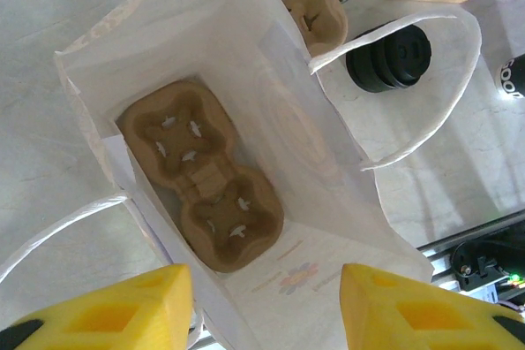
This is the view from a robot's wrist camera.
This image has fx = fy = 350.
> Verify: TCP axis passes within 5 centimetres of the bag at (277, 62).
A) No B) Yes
B) Yes
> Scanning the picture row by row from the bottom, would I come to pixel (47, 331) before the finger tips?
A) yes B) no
A) yes
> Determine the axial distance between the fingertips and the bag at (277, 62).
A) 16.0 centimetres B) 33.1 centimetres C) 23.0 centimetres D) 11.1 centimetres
A) 16.0 centimetres
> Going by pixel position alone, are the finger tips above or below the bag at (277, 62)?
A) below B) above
A) below
